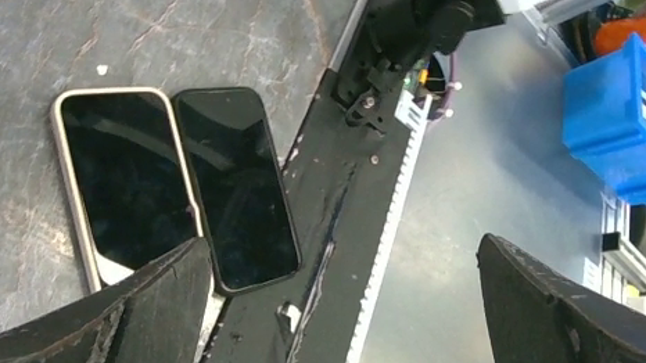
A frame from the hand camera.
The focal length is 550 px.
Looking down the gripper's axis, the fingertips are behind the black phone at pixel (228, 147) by 18.9 centimetres.
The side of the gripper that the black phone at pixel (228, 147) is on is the left.
